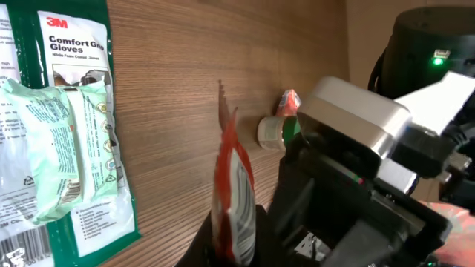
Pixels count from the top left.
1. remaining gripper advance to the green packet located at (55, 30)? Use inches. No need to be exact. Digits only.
7
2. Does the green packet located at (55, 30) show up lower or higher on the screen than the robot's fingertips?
higher
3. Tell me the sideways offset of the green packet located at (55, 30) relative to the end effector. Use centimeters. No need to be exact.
17 left
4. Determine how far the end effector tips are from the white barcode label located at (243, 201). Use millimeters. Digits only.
26
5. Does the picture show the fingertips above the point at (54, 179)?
no
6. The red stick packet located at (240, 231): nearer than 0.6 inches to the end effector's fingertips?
no
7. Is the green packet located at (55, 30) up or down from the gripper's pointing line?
up
